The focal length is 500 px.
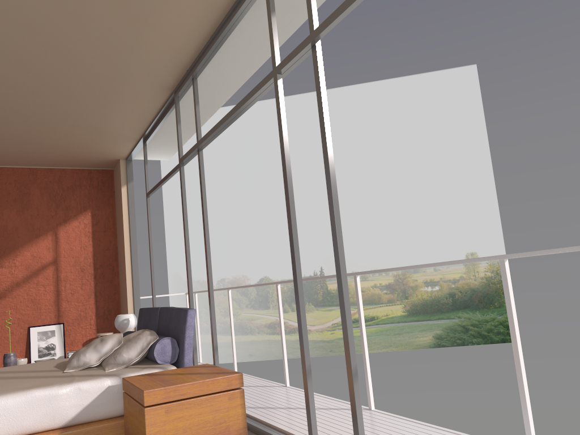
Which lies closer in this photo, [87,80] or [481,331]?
[87,80]

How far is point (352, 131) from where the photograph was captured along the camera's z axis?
24180 millimetres

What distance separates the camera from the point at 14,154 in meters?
6.82

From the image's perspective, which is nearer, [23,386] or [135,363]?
[23,386]

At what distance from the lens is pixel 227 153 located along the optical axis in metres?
25.3

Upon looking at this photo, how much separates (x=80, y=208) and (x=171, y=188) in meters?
18.3

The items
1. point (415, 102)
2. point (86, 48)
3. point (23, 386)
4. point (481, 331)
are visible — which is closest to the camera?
point (23, 386)

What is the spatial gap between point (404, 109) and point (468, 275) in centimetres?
823

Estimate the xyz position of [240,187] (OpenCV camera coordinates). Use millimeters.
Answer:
(-2466, -1508, 24989)

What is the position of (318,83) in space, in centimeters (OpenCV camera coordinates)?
(16, -76, 284)

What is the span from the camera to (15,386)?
3201 mm

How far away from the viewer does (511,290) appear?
2.63 m

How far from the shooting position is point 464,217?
2270cm

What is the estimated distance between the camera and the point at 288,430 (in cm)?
338

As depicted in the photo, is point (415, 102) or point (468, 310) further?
point (415, 102)

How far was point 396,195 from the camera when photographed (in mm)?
23428

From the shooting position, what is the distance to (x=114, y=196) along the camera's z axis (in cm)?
797

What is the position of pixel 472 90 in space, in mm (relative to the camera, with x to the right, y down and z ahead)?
(8436, -5865, 23271)

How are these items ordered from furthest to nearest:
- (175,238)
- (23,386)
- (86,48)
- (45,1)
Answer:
(175,238)
(86,48)
(45,1)
(23,386)

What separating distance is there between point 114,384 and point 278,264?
21.0 meters

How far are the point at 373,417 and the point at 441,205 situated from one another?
67.5 feet

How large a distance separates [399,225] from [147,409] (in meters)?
21.4

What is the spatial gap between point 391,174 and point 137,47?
2024 cm
